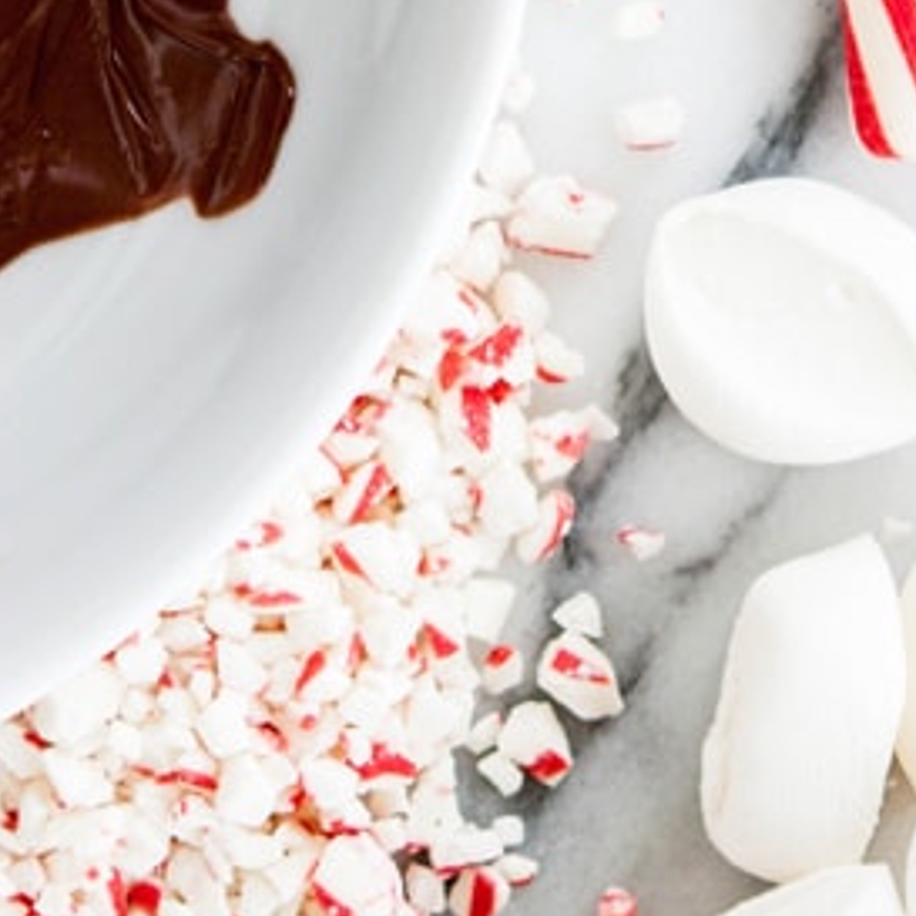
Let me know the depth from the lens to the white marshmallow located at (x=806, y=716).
18.5 inches
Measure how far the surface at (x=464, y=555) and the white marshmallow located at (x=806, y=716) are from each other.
1.4 inches
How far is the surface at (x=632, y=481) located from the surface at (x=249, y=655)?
1.7 inches
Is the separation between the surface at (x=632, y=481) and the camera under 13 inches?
no
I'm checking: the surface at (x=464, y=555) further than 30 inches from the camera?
no
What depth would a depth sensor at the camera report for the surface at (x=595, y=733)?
19.2 inches
